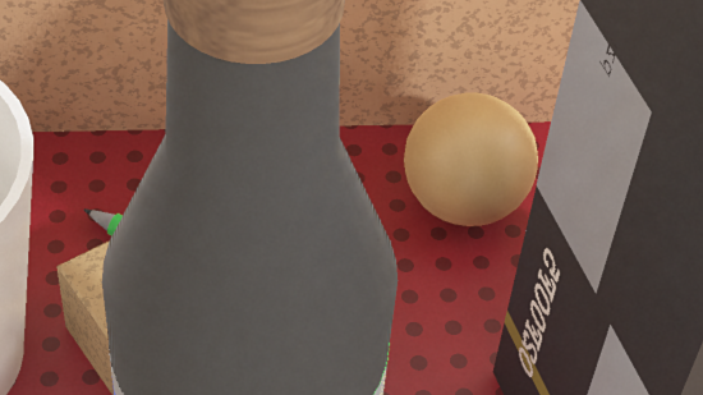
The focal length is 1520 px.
Q: Checking: how far is the ball at [471, 159] from my camera right now? Give it in inches.
A: 18.3 inches
Q: Please determine whether point [26, 265] is closer to the camera than the bottle at [251, 201]. Return a boolean.
A: False
Q: What is the depth value of point [33, 87]? Give it in inches.
A: 19.5 inches
Q: From this vantage point, how far off is point [33, 341]? Give it in inches.
A: 18.1 inches
Q: Camera distance of point [88, 289]? Give it in inches.
A: 17.1 inches
